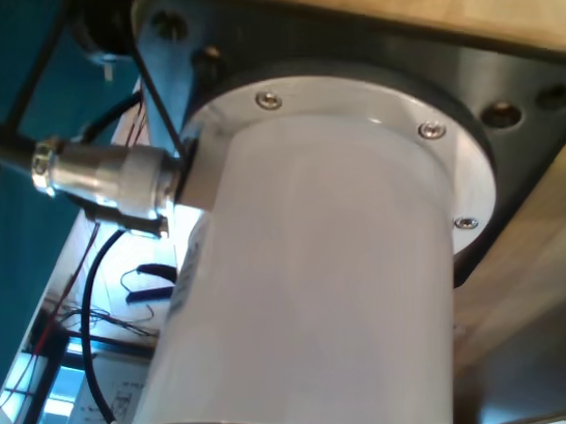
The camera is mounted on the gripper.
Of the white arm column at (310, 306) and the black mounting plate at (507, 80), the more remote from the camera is the black mounting plate.
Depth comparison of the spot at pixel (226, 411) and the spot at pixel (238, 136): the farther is the spot at pixel (238, 136).
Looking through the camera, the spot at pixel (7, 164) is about 229 mm away.
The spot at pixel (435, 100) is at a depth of 196 mm.
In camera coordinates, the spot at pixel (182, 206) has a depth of 202 mm.
